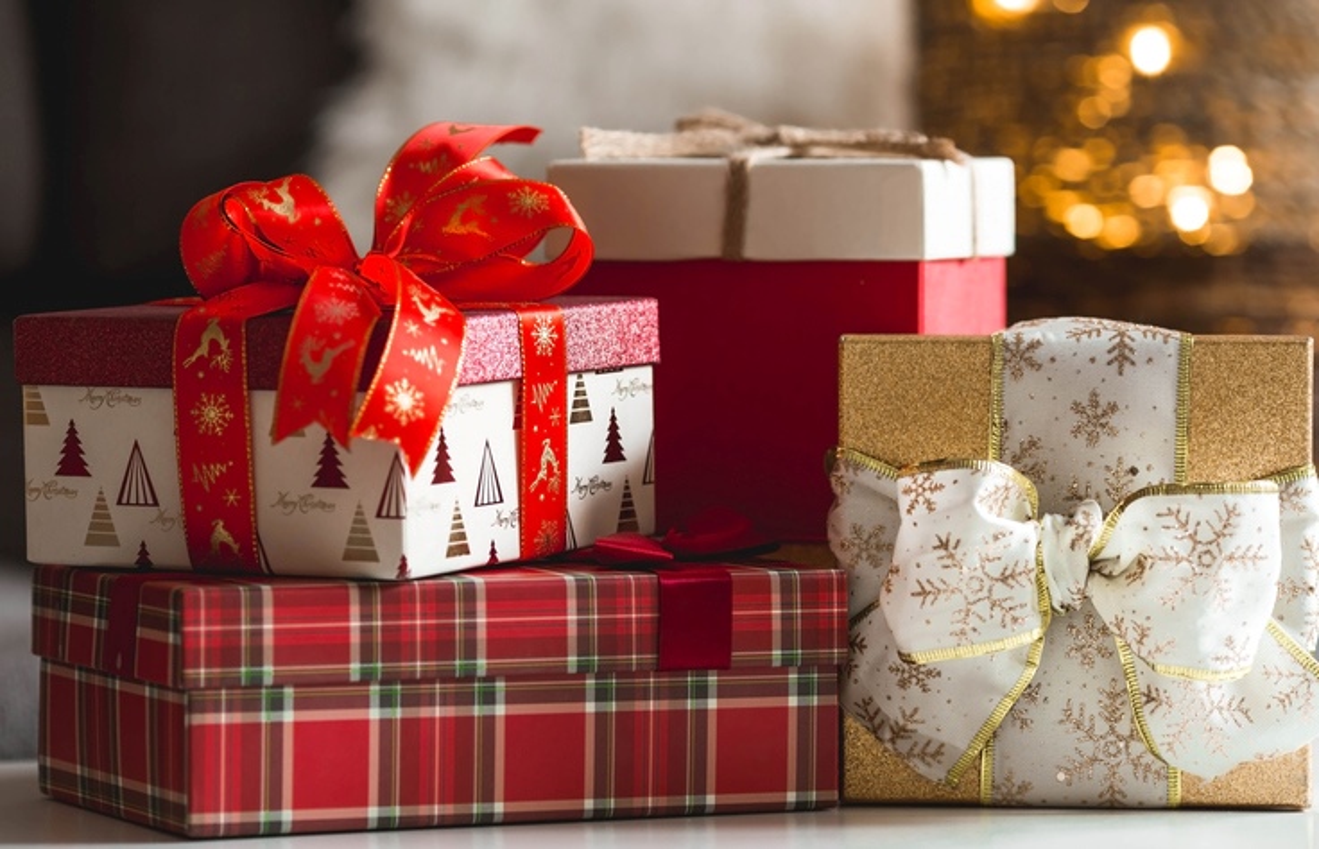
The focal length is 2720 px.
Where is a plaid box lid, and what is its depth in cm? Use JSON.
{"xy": [427, 626], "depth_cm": 92.8}
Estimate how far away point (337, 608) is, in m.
0.920
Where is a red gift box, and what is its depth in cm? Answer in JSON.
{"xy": [434, 697], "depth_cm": 93.7}
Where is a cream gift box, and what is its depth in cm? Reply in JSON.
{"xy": [316, 473], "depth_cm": 92.6}
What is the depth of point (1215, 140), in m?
1.236
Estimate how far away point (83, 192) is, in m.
1.087
